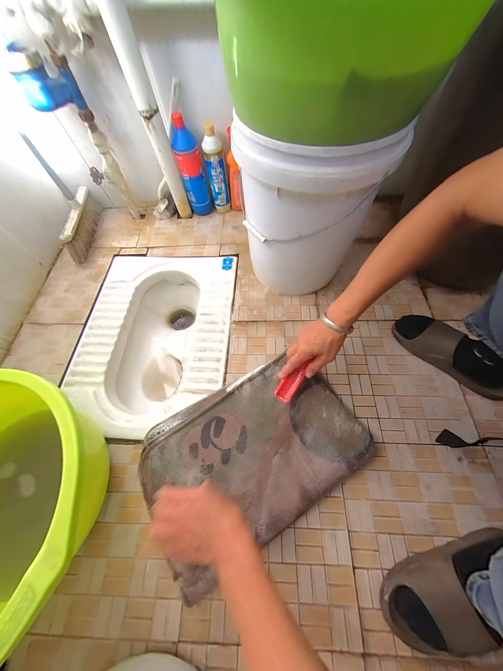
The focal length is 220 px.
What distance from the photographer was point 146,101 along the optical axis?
498mm

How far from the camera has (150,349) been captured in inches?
26.49

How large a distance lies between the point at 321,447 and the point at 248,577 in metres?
0.24

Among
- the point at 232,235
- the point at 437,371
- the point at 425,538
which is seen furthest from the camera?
the point at 232,235

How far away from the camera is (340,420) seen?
1.427ft

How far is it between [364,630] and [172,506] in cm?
36.2

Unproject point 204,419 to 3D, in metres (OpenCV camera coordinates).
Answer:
(-0.104, 0.188, 0.485)

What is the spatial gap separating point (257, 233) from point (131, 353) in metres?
0.50

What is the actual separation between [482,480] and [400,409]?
0.539 ft

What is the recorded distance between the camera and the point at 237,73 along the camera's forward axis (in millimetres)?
274

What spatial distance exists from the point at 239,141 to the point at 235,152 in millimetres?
22

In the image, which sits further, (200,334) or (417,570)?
(200,334)

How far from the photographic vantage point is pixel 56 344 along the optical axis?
0.58 meters

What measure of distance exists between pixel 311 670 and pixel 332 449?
0.27 meters

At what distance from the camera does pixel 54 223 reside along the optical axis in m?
0.67

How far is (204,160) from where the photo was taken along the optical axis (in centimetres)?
64.1

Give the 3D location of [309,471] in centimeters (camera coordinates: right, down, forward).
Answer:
(11.2, 26.3, 42.0)

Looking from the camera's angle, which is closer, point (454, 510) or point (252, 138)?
point (252, 138)

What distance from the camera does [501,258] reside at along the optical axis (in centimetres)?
50.7

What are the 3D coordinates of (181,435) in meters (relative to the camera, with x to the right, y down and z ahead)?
(-0.151, 0.215, 0.471)

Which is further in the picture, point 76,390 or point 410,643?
point 76,390

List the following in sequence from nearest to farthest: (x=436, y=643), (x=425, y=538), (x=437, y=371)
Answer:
(x=436, y=643), (x=425, y=538), (x=437, y=371)

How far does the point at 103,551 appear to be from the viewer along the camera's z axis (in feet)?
1.29
